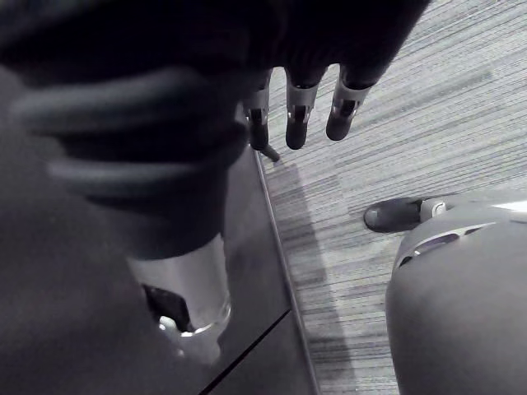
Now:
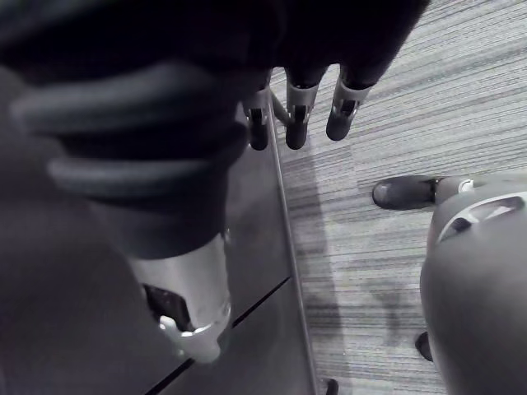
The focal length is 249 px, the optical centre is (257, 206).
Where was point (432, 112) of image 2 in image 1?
[409, 138]
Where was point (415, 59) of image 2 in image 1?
[386, 94]
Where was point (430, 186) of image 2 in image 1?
[417, 207]
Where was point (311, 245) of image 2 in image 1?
[310, 275]
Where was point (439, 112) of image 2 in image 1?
[415, 138]
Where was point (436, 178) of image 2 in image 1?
[422, 199]
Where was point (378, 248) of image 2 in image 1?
[377, 272]
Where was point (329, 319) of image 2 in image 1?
[337, 353]
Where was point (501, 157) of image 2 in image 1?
[481, 174]
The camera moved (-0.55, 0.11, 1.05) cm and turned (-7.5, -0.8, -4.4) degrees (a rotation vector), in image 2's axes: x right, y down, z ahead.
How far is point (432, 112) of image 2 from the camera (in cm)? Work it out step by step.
In image 1: (409, 138)
Lens distortion: small
With the camera's turn undone = (409, 138) rotated by (7.5, 0.8, 4.4) degrees = (427, 114)
Disparity in x = 427 - 432 = -5 px, too small to triangulate
Estimated depth: about 52.5 cm
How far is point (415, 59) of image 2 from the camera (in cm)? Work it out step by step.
In image 1: (386, 94)
Lens distortion: small
With the camera's turn undone = (386, 94) rotated by (7.5, 0.8, 4.4) degrees = (410, 63)
Disparity in x = 410 - 415 = -5 px, too small to triangulate
Estimated depth: about 53.8 cm
